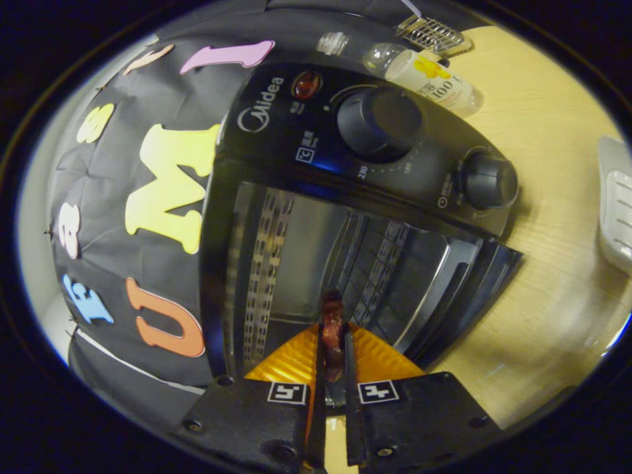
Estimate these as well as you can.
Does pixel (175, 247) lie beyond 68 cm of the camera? No.
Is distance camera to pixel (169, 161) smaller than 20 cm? No.
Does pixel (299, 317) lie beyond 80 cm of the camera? No.
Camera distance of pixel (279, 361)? Pixel (279, 361) sits about 8.6 cm away.
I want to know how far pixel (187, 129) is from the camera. It's about 38.2 cm away.
